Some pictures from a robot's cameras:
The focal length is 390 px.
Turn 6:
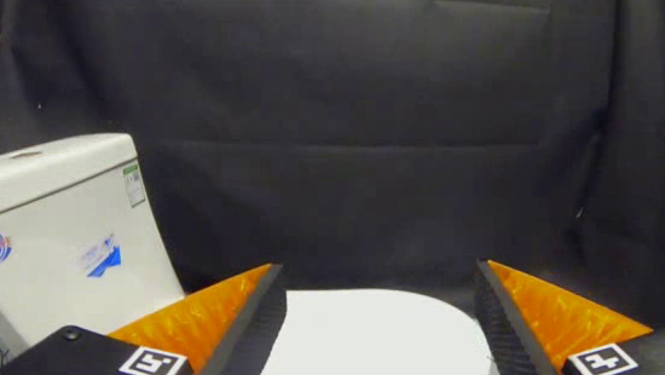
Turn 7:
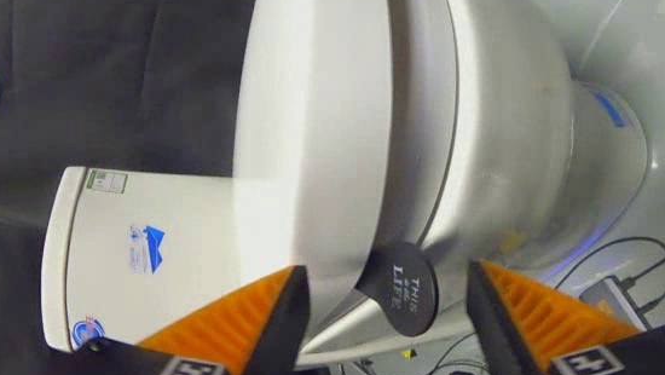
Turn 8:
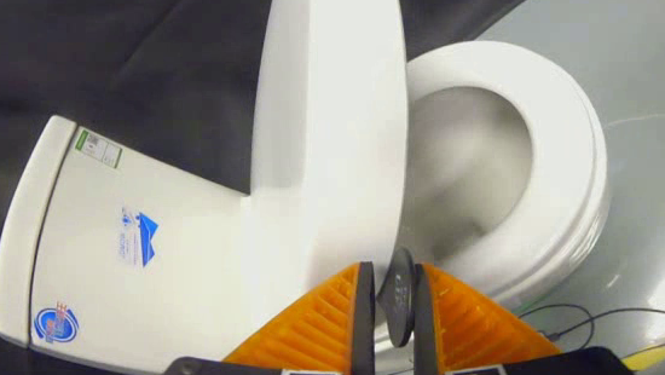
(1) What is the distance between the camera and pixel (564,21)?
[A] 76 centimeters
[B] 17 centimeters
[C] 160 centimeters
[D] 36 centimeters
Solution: A
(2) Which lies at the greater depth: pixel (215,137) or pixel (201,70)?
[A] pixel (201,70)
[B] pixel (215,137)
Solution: B
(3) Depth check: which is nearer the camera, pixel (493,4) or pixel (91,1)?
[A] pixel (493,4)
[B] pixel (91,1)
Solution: B
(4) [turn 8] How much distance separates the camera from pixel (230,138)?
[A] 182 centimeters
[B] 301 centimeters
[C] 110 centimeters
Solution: C
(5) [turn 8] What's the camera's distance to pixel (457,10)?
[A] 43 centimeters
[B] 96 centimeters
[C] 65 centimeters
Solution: B
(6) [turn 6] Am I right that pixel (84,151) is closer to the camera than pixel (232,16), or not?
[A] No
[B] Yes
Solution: B
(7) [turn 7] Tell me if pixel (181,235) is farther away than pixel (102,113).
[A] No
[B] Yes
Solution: A
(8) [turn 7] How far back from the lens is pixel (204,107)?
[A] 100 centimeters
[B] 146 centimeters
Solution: A
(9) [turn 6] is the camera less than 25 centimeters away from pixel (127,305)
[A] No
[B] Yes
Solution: A
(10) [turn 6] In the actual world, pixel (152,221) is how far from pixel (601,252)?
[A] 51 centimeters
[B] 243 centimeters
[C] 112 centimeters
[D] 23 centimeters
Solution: C
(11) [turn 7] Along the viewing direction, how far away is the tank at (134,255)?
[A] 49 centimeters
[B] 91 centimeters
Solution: A
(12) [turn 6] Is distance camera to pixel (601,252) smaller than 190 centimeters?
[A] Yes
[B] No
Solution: A
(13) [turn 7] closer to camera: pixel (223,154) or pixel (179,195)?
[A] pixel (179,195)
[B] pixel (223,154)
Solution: A
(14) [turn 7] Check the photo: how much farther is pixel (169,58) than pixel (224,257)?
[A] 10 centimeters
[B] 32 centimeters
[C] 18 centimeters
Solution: B
